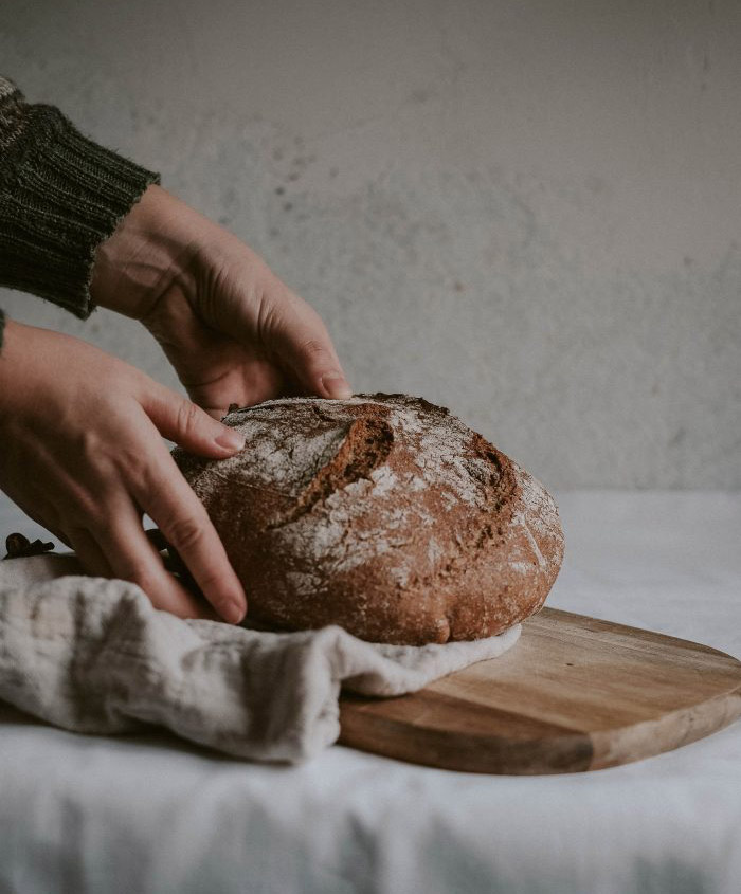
Tip to tip, the loaf of bread at (x=379, y=521) measures about 20.5 cm.
